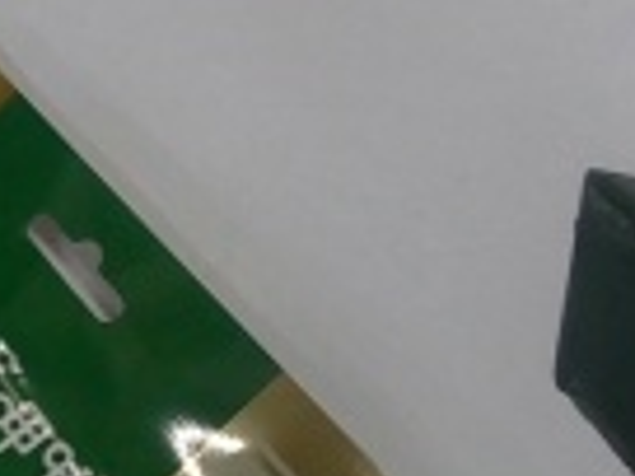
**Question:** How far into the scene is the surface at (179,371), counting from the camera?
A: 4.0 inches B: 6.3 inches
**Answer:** B

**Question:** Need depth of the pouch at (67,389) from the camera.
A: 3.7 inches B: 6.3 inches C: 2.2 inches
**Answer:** B

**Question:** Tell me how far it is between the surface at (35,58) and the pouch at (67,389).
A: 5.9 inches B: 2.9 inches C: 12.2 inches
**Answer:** B

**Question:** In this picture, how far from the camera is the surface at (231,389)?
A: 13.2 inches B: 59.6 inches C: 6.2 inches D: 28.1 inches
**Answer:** C

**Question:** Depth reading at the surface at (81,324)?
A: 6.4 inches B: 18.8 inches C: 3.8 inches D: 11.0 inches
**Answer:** A

